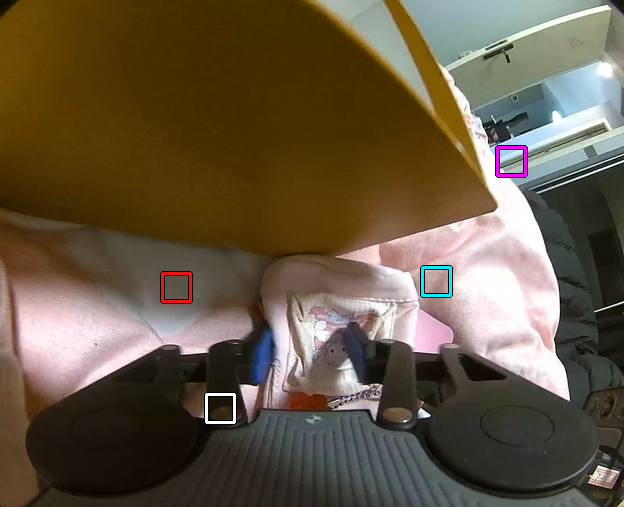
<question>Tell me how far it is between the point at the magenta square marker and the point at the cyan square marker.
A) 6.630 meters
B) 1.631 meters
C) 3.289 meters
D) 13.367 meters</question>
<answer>C</answer>
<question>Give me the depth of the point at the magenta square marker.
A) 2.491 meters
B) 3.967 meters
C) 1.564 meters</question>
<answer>A</answer>
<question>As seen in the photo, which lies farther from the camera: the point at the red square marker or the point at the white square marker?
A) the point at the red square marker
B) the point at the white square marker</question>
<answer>A</answer>
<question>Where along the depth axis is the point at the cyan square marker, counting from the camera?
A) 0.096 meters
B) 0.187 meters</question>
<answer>B</answer>
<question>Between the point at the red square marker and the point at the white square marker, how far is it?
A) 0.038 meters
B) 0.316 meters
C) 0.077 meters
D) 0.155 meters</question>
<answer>C</answer>
